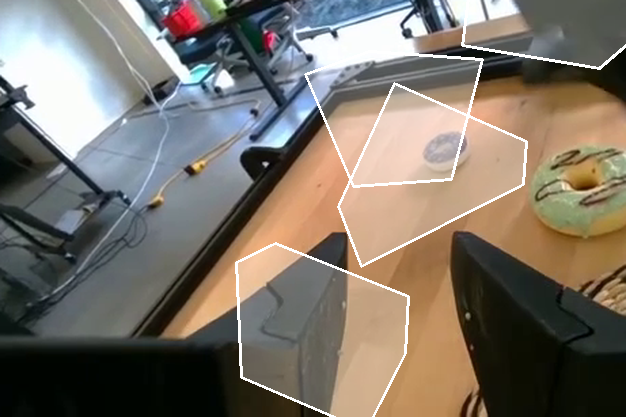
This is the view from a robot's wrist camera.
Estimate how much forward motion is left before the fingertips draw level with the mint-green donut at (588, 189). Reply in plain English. The approach-axis offset between the TCP and the mint-green donut at (588, 189) is 21.7 cm.
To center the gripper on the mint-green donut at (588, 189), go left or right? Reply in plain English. To bring the tool in line with the mint-green donut at (588, 189), nudge it right.
